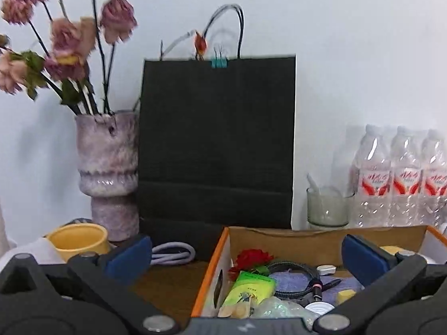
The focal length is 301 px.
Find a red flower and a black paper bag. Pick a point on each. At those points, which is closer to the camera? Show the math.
Red flower: pixel (251, 258), depth ~ 40.7 cm
Black paper bag: pixel (217, 143), depth ~ 46.0 cm
Depths: 40.7 < 46.0
Answer: red flower
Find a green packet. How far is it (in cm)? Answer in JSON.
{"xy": [249, 289], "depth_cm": 34.4}
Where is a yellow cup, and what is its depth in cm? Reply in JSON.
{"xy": [79, 239], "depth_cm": 39.5}
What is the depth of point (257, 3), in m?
0.513
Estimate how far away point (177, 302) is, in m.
0.362
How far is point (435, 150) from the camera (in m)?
0.482
